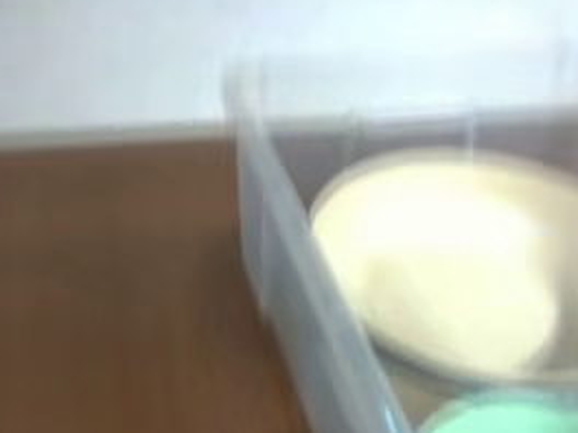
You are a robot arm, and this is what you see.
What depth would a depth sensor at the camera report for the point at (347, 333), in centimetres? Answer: 27.9 cm
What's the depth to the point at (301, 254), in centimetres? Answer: 32.0 cm
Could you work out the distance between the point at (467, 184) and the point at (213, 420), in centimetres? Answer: 23.3 cm
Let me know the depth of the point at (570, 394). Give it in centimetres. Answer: 34.6 cm
